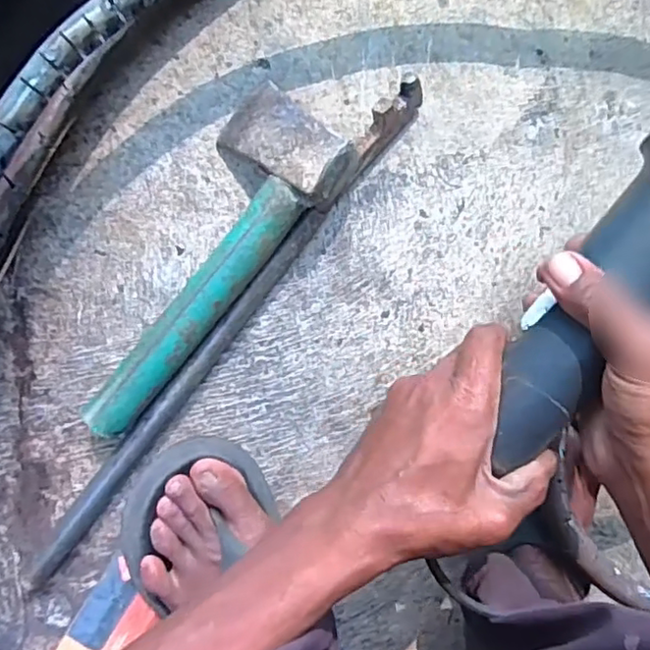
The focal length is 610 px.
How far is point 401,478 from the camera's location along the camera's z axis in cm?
29.7

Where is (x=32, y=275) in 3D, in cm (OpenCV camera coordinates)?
(-20.9, -3.6, 43.9)

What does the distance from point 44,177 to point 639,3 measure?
18.21 inches

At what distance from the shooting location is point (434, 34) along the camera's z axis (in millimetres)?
455

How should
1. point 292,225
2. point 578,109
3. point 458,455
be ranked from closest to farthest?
point 458,455, point 292,225, point 578,109

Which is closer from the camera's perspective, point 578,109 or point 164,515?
point 164,515

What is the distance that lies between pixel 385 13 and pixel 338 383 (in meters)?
0.276

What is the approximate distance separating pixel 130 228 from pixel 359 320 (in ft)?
0.598

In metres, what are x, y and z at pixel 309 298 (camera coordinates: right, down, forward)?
(-0.011, -0.020, 0.463)

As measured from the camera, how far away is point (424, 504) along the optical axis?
0.294m

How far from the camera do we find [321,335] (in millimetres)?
466

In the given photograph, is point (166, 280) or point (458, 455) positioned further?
point (166, 280)

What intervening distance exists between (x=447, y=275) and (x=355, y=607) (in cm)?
27.3

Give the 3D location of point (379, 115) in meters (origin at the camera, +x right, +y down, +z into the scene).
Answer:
(0.038, -0.147, 0.429)

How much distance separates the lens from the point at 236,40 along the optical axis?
1.447 feet

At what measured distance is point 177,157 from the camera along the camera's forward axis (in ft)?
1.456

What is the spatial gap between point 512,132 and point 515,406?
0.821 feet

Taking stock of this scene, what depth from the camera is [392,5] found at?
450 mm

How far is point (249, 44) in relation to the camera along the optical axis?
0.442 meters

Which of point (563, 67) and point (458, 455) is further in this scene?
point (563, 67)

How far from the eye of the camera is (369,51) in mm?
451

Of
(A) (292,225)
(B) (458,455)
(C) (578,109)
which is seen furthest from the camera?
(C) (578,109)

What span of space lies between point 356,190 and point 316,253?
56 mm
